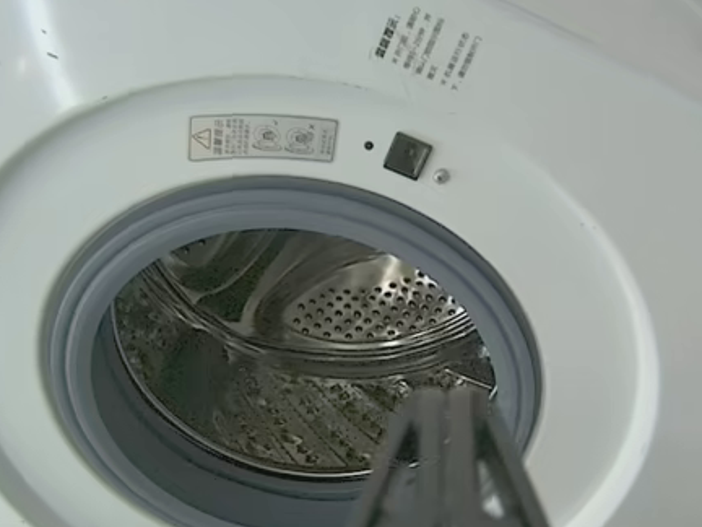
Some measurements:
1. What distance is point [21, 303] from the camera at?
~527 mm
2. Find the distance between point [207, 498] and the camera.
~632 mm
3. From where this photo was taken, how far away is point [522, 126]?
~420 mm
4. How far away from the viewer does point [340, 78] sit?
~415 mm
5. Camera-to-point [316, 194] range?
~474 mm
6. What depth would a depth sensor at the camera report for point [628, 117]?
~413 mm
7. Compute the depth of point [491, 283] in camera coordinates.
~494 mm
